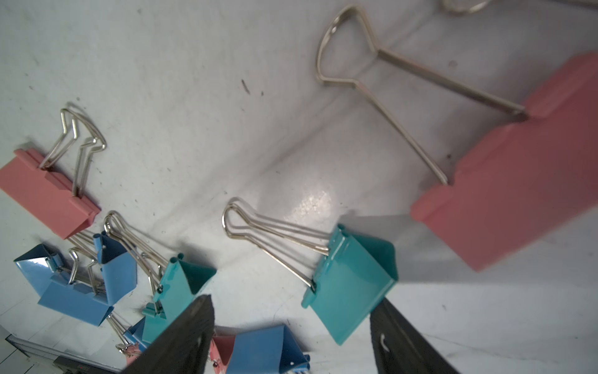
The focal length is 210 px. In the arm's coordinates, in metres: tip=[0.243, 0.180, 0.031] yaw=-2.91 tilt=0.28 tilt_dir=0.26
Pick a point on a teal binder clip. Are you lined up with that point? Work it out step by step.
Teal binder clip: pixel (356, 275)
Spot straight below the gripper: (300, 280)
Offset right in the image ~ 0.025 m
Offset up in the image ~ 0.019 m
Image right, in the arm's axes = (cos(yaw), sin(yaw)) = (cos(-2.91), sin(-2.91)) = (-0.973, -0.230)
Image up, in the arm's axes = (-sin(yaw), cos(yaw)) = (0.230, -0.973)
Move = offset right * image right + offset up * image up = 0.025 * (-0.973, -0.230) + 0.019 * (0.230, -0.973) = (-0.020, -0.024) m
New position = tip + move = (0.243, 0.180) + (-0.020, -0.024) = (0.223, 0.156) m
Distance to move = sqrt((-0.020)**2 + (-0.024)**2) = 0.031 m
Lined up (within 0.02 m)? 0.031 >= 0.02, so no
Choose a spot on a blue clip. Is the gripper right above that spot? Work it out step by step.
Blue clip: pixel (119, 265)
Spot straight below the gripper: (300, 280)
Offset right in the image ~ -0.127 m
Offset up in the image ~ -0.023 m (measured in the arm's xy plane; from this camera angle, the point appears above the landing spot)
Image right, in the arm's axes = (cos(yaw), sin(yaw)) = (cos(-2.91), sin(-2.91)) = (-0.973, -0.230)
Image up, in the arm's axes = (-sin(yaw), cos(yaw)) = (0.230, -0.973)
Move = offset right * image right + offset up * image up = -0.127 * (-0.973, -0.230) + (-0.023) * (0.230, -0.973) = (0.118, 0.052) m
New position = tip + move = (0.243, 0.180) + (0.118, 0.052) = (0.361, 0.232) m
Distance to move = sqrt(0.118**2 + 0.052**2) = 0.129 m
Lined up (within 0.02 m)? 0.129 >= 0.02, so no
